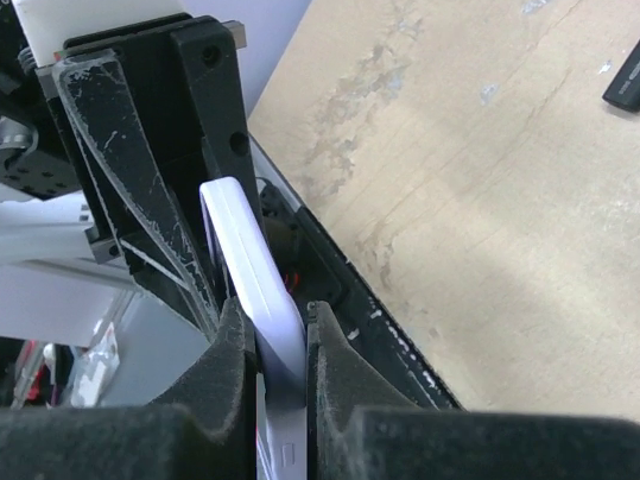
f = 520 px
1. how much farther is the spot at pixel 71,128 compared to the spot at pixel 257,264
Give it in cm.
6.3 cm
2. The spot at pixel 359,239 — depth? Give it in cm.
47.6 cm
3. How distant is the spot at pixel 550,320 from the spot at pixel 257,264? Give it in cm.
25.4 cm
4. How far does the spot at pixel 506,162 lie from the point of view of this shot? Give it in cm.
37.8 cm
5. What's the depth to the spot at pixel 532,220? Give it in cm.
35.1 cm
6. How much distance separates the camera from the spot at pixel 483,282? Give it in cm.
36.6 cm
